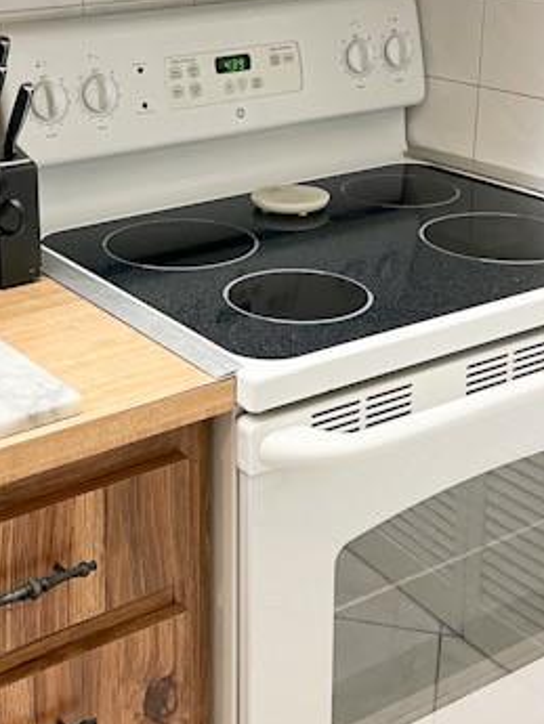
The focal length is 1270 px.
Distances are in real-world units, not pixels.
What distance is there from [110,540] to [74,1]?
826mm

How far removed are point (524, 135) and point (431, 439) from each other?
0.69 meters

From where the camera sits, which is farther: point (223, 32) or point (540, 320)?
point (223, 32)

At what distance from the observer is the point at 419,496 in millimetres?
1523

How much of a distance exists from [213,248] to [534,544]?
57cm

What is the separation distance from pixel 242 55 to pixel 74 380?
755 millimetres

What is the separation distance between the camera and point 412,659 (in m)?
1.65

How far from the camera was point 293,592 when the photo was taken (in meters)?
1.45

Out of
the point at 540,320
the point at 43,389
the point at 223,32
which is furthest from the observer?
the point at 223,32

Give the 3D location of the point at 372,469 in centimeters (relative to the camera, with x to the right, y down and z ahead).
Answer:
(11, 12, 146)

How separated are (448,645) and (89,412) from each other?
650 millimetres

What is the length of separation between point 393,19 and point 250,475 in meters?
0.98

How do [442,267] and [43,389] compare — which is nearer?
[43,389]

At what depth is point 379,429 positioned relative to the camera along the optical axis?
1.43m

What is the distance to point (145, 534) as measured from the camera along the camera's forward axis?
1.39 meters

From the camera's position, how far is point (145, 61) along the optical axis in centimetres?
179

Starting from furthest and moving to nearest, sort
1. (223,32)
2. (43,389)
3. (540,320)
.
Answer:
(223,32)
(540,320)
(43,389)

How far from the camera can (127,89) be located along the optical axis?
1773 mm

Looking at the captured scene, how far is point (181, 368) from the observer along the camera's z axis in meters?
1.36

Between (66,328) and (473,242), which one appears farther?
(473,242)

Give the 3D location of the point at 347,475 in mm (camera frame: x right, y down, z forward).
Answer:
(81, 121, 1438)

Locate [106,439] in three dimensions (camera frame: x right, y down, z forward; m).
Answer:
(-0.16, 0.08, 1.26)

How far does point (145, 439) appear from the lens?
1.36 meters
